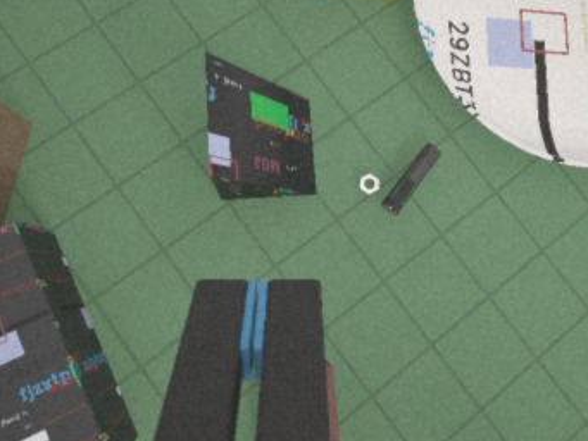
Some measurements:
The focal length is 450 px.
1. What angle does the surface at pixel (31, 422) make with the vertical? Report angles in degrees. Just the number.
90
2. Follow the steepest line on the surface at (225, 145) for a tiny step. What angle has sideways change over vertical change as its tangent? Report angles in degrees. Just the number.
42
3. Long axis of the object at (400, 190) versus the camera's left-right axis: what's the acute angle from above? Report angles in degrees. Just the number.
52
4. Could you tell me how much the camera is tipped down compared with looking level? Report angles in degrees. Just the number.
81
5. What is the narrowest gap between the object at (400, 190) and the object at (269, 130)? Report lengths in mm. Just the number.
35
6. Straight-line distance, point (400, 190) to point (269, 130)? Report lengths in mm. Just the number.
77
